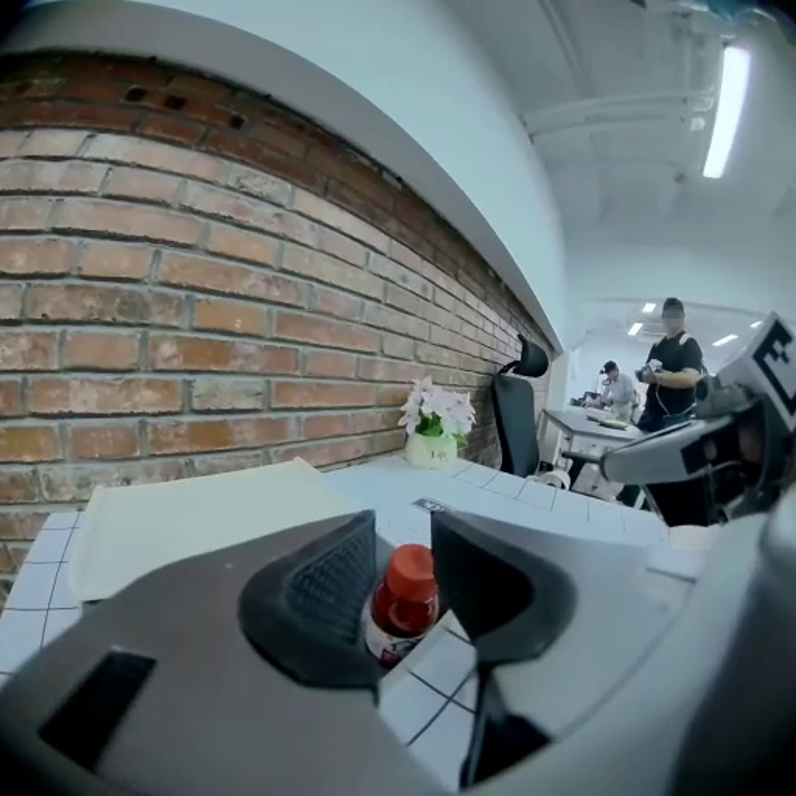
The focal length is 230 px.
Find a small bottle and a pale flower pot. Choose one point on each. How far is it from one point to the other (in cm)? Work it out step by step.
Small bottle: pixel (412, 579), depth ≈ 11.1 cm
Pale flower pot: pixel (425, 451), depth ≈ 52.2 cm
Offset across the image ≈ 5.7 cm
Depth offset = 52.2 − 11.1 = 41.1 cm
Total distance = √(offset across the image² + depth offset²) = √(5.7² + 41.1²) = 41.5 cm
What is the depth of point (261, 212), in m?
0.29
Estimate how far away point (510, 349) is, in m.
1.20
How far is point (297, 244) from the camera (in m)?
0.35
